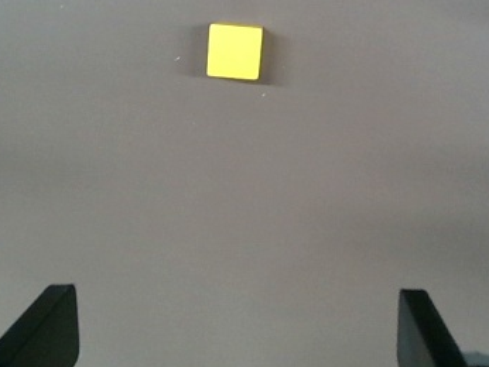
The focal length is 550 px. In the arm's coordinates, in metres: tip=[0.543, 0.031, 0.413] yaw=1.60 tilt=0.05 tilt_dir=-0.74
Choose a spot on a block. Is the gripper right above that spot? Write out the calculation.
Block: at (236, 44)
Spot straight below the gripper: (279, 100)
Error right in the image ≈ -0.038 m
Error up in the image ≈ 0.061 m
Image right, in the arm's axes = (cos(yaw), sin(yaw)) = (cos(1.60), sin(1.60)) = (-0.029, 1.000)
Image up, in the arm's axes = (-sin(yaw), cos(yaw)) = (-1.000, -0.029)
Move = error right * image right + error up * image up = -0.038 * (-0.029, 1.000) + 0.061 * (-1.000, -0.029) = (-0.060, -0.040) m
Goal = tip + move = (0.543, 0.031) + (-0.060, -0.040) = (0.483, -0.009) m
Distance to move = sqrt((-0.060)^2 + (-0.040)^2) = 0.072 m
Lined up (within 0.02 m)? 0.072 >= 0.02, so no
